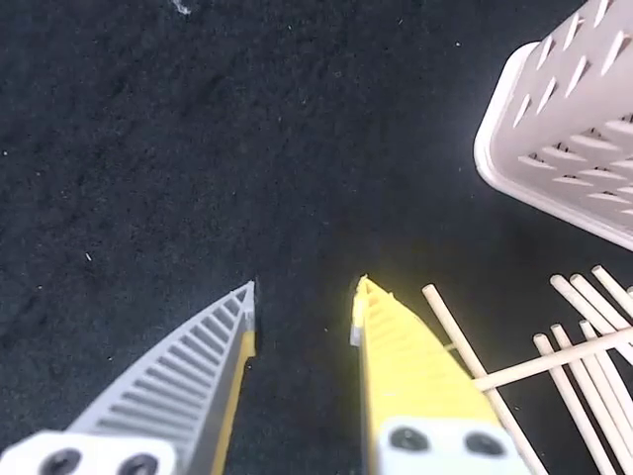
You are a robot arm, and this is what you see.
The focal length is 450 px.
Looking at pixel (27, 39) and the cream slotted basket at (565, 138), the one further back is pixel (27, 39).
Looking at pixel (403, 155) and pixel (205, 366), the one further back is pixel (403, 155).
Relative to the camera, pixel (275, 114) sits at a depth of 19 cm.
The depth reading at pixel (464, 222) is 20 cm.
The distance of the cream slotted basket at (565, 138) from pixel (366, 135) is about 8 cm.
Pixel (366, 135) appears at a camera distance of 20 cm.
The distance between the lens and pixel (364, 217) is 20 cm.
